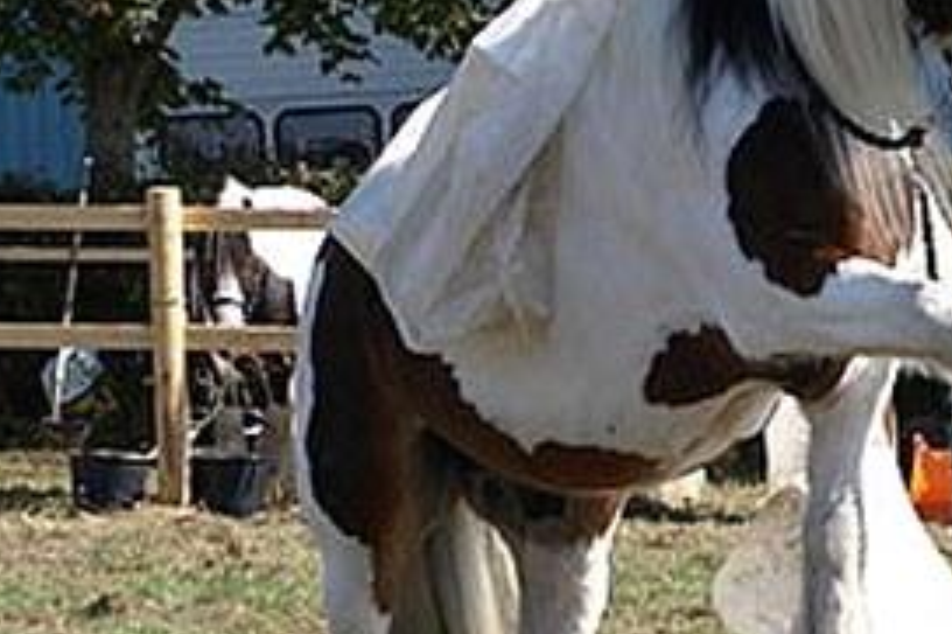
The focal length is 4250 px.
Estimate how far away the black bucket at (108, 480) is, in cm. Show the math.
Edges: (69, 478), (155, 478)
True size ~ 35.4 cm
Size in the image = 155 - 69 = 86 px
Distance from the camera = focal length * true size / size in the image = 4250 * 35.4 / 86 = 1749.4 cm
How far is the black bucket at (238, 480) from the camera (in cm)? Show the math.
Edges: (190, 480), (275, 480)
True size ~ 35.2 cm
Size in the image = 275 - 190 = 85 px
Distance from the camera = focal length * true size / size in the image = 4250 * 35.2 / 85 = 1760.0 cm
